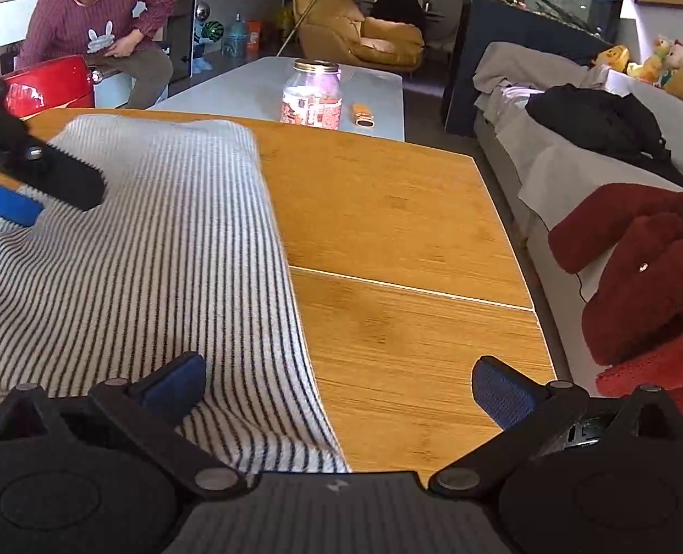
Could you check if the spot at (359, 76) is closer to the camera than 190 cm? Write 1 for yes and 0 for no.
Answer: 1
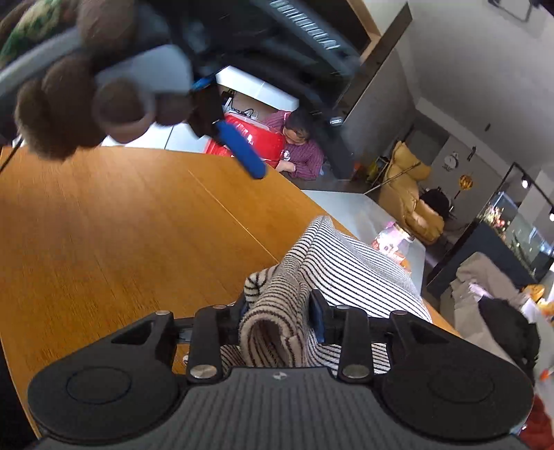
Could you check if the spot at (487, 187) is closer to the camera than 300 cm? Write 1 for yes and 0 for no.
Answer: 0
